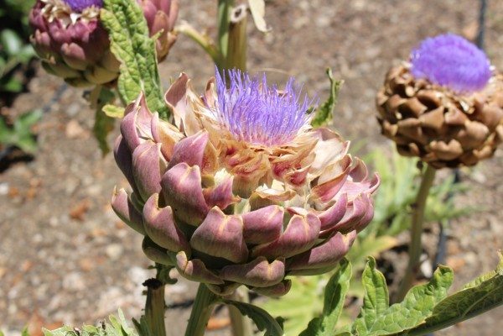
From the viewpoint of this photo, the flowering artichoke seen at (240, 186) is 48.3 cm away.
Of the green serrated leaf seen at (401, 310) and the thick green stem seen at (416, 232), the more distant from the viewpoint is the thick green stem.
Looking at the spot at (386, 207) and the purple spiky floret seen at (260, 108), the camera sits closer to the purple spiky floret seen at (260, 108).
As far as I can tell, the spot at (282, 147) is 49.5 cm from the camera.
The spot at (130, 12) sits 56.0 cm from the camera.
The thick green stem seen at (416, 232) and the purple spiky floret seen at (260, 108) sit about 32.7 cm from each other.
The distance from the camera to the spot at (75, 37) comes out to 61.2 cm.
